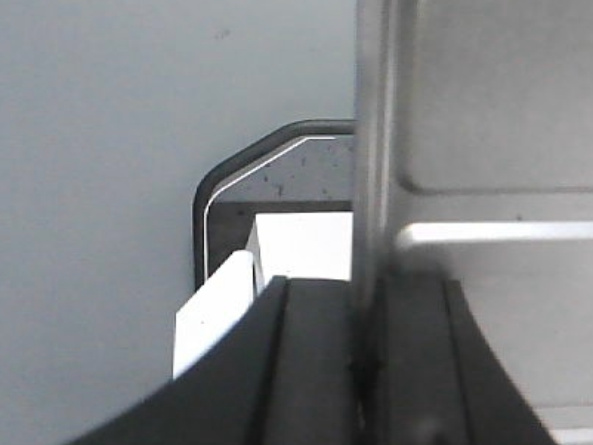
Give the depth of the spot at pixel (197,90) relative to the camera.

912 mm

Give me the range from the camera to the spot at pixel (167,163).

959 mm

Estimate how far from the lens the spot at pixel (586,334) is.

127 mm

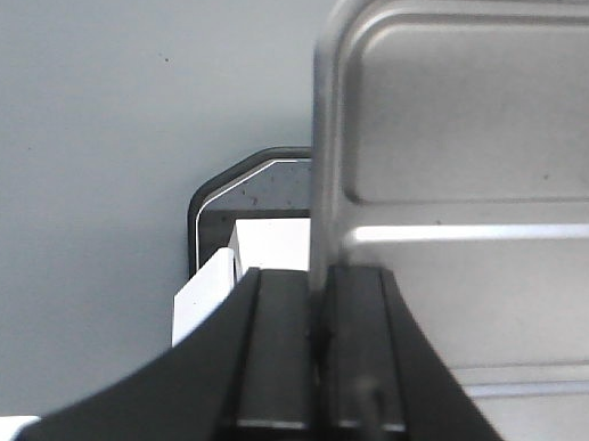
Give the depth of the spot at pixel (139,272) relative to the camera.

1014 mm

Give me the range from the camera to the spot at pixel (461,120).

107 mm

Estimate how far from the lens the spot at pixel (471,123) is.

107 mm

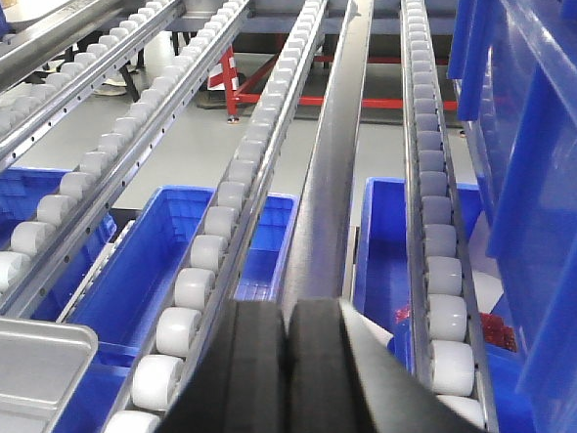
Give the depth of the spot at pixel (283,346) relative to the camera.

96 mm

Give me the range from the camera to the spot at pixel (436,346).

307 mm

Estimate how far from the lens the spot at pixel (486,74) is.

397 mm

